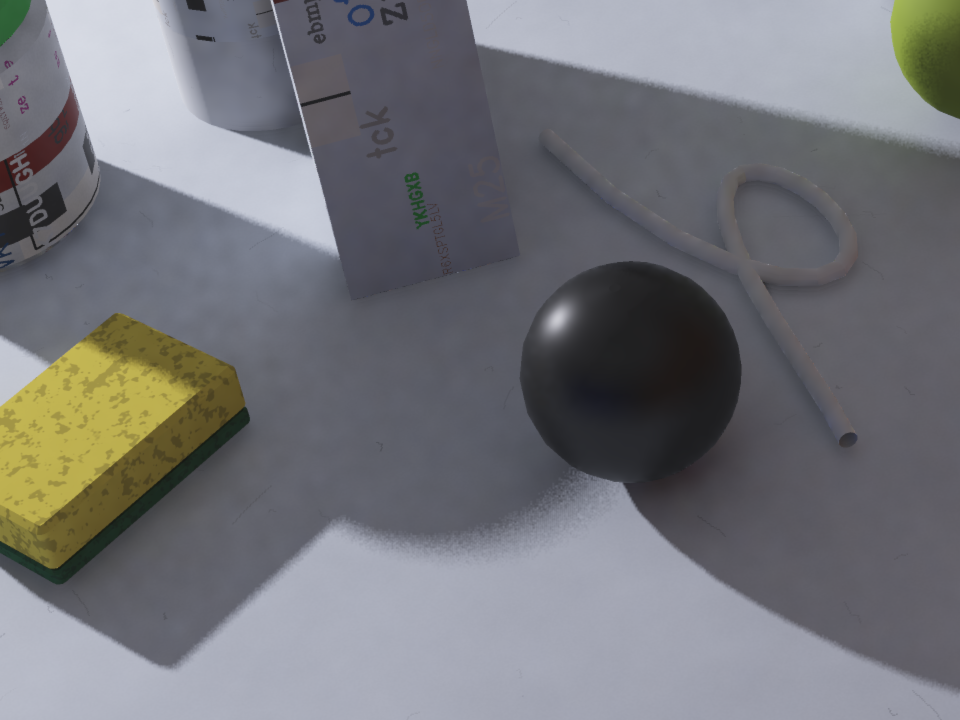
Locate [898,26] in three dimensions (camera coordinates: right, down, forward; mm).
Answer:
(140, -111, 986)

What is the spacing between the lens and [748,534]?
2.883 feet

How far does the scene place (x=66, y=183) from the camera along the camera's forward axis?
3.383 feet

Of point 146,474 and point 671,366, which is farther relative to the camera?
point 146,474

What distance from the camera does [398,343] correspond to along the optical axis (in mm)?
972

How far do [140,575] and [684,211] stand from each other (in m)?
0.23

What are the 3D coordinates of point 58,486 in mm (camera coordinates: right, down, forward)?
(-130, 39, 911)

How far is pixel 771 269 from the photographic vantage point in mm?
959

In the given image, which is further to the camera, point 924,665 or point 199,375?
point 199,375

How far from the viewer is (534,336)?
2.886 ft

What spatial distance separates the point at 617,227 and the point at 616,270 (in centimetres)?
12.2

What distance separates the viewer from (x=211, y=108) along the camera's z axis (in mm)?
1077

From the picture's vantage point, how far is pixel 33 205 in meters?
1.02

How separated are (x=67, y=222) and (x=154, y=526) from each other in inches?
6.12

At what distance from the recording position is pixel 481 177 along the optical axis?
3.186ft

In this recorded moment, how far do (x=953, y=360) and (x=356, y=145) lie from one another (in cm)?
20.2

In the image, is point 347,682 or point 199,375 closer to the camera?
point 347,682
